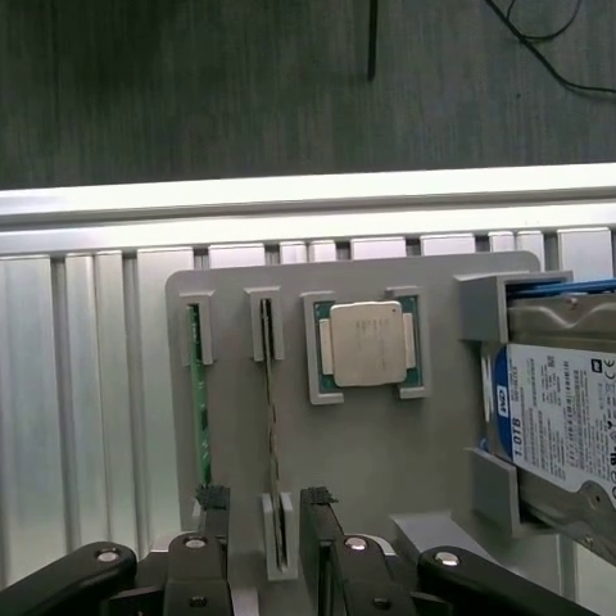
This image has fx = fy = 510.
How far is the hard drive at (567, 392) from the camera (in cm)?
21.3
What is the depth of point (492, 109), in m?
1.157
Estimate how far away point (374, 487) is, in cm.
27.5
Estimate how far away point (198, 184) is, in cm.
28.3
